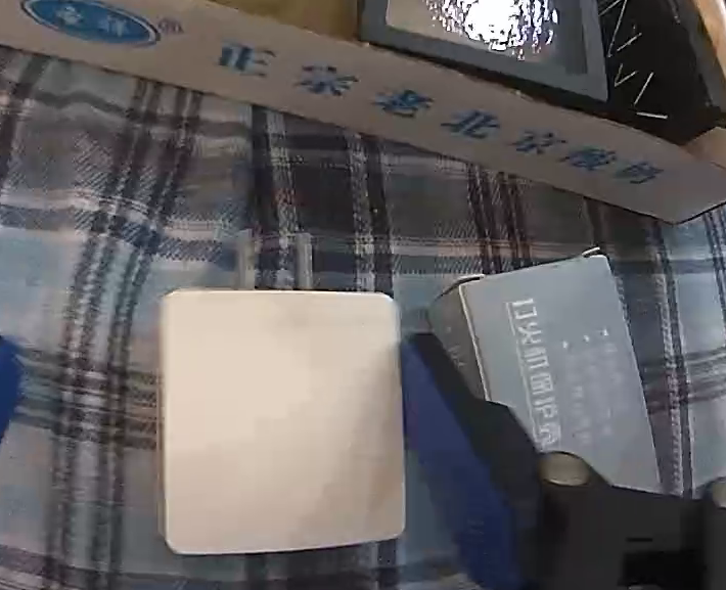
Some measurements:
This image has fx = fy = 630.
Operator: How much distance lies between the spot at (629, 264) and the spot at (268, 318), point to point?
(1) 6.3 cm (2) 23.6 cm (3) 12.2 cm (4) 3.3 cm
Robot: 3
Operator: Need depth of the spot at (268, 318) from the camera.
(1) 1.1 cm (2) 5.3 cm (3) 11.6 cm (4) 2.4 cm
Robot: 3
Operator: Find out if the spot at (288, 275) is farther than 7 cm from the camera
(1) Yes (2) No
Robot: 1
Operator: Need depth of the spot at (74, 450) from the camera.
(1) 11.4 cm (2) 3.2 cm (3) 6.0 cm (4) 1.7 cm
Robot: 1
